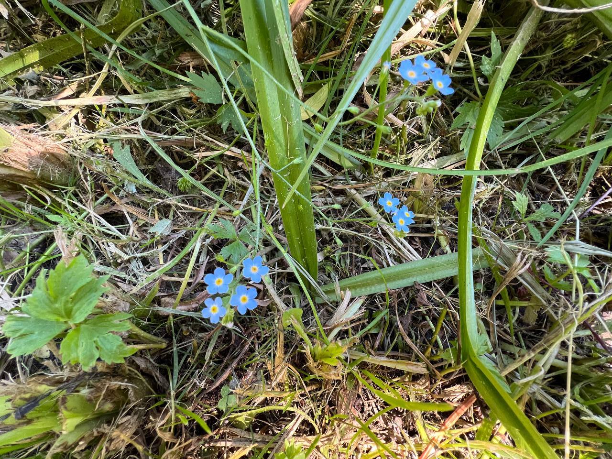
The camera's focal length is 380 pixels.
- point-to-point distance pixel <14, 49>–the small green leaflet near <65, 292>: 10.2 centimeters
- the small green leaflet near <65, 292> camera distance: 9.4 centimeters
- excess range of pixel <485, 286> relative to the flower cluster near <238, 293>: 2.8 centimeters
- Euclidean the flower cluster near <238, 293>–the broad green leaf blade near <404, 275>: 5.5 centimeters
